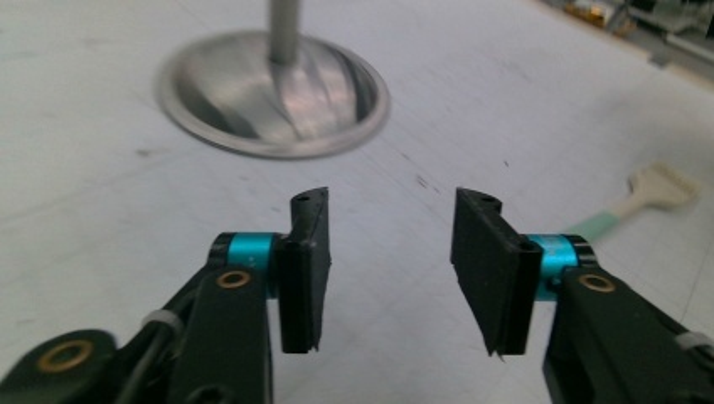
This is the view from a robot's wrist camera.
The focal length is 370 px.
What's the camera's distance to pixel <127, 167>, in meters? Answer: 0.18 meters
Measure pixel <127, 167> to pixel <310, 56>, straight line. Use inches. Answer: 6 inches
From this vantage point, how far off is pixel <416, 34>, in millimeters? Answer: 340 millimeters
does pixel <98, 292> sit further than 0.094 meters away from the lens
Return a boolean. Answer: true
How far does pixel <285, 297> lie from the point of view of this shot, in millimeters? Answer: 76 millimeters
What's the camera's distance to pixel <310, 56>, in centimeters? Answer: 26 centimeters
